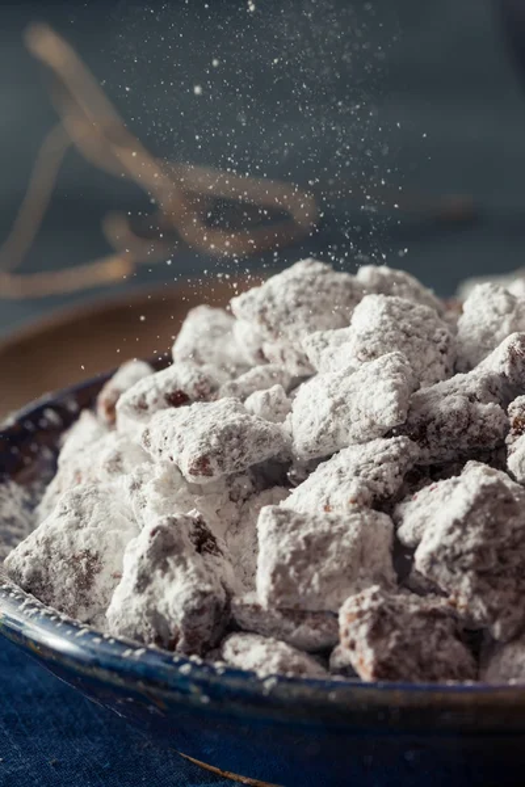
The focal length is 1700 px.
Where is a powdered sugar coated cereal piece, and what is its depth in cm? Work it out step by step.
Location: (213, 440)
Opposite edges: (142, 438), (286, 440)
Apparent size = sqrt((286 - 142)^2 + (440 - 438)^2) = 144 px
Physical size ≈ 2.5 cm
Distance = focal length * physical size / apparent size = 1700 * 2.5 / 144 = 29.5 cm
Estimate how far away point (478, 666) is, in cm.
25.9
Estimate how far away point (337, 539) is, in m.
0.27
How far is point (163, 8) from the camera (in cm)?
34.0
